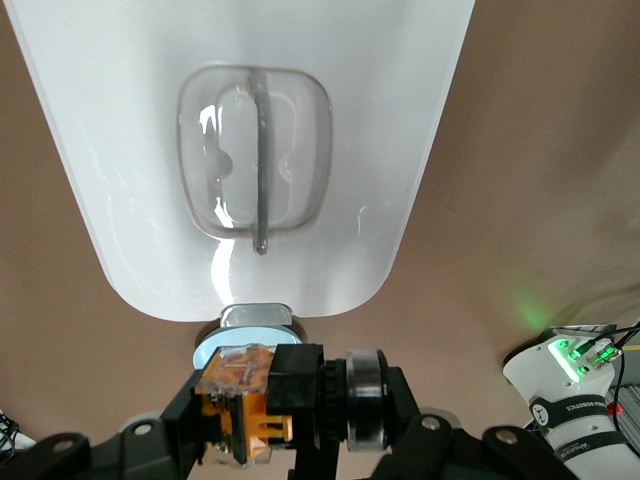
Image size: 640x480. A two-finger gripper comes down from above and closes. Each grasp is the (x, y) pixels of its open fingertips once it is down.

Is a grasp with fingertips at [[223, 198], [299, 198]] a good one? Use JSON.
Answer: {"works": true}

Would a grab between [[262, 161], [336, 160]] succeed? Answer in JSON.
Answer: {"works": false, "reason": "slips"}

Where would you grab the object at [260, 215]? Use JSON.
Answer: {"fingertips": [[227, 199], [297, 213]]}

